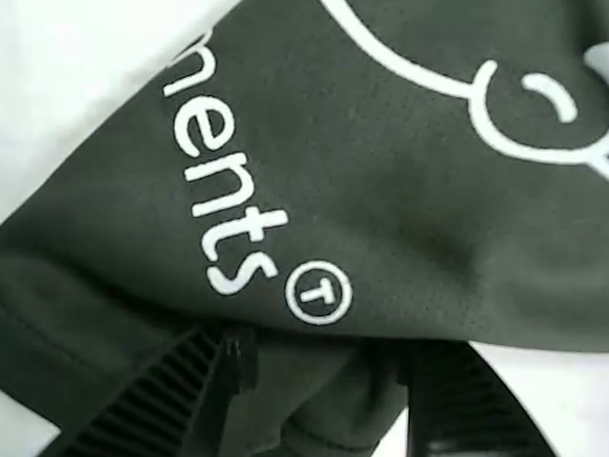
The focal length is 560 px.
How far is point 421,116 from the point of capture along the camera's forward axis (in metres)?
0.108

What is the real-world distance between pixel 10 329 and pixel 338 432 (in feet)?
0.257

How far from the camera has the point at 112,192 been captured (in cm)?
11.2

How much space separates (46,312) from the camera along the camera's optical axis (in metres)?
0.121

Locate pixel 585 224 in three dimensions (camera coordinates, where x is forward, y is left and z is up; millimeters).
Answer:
(107, -52, 1)

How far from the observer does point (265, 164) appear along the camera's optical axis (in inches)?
4.38

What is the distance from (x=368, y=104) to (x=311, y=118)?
0.036 ft

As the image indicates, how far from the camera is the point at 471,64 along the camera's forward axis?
10.6cm

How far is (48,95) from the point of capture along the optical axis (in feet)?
0.424

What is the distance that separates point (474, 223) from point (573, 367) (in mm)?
60

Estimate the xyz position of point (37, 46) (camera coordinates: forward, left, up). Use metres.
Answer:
(0.128, 0.062, 0.042)

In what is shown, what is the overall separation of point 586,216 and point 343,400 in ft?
0.210

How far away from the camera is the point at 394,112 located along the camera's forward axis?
0.108 m

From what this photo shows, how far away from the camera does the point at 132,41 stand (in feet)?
0.417

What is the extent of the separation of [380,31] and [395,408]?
0.264 feet

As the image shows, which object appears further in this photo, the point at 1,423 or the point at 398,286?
the point at 1,423

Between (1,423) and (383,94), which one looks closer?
(383,94)

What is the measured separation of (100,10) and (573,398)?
0.482ft

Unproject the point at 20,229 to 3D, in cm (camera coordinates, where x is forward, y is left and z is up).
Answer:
(11.9, 6.2, 0.0)

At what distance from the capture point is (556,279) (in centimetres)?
11.0
